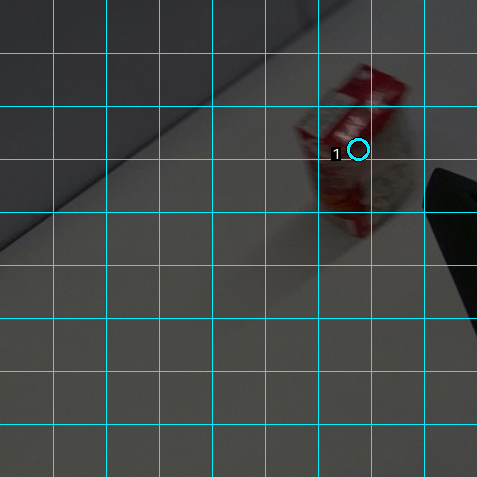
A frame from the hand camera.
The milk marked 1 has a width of 0.064 m.
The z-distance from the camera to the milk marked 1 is 0.278 m.
